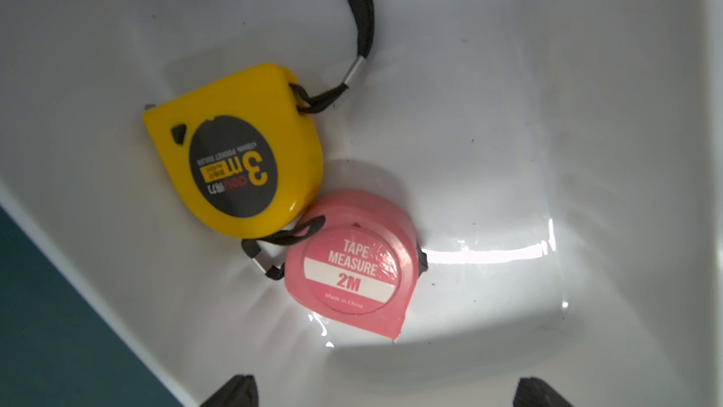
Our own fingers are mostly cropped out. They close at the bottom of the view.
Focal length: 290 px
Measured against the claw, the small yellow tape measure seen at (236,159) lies left.
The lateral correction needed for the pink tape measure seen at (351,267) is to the left.
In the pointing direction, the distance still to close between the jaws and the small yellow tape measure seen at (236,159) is 4.4 cm.
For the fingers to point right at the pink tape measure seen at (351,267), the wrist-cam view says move up.
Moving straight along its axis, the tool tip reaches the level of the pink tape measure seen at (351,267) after 4.3 cm.
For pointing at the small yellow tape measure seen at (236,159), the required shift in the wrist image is up.
